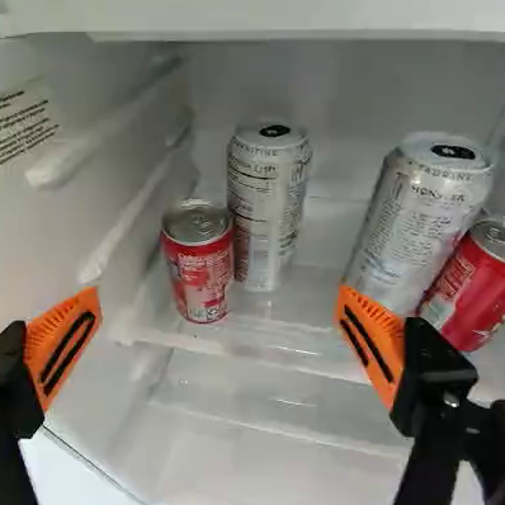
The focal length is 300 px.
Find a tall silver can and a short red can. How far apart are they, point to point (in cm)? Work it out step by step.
Tall silver can: pixel (268, 209), depth ~ 23.6 cm
Short red can: pixel (199, 270), depth ~ 23.3 cm
Difference across the image ~ 7.1 cm
Depth difference = 23.6 - 23.3 = 0.3 cm
Distance = sqrt(difference across the image**2 + depth difference**2) = sqrt(7.1**2 + 0.3**2) = 7.1 cm
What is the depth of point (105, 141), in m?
0.229
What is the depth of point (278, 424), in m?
0.372
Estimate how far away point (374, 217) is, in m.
0.228
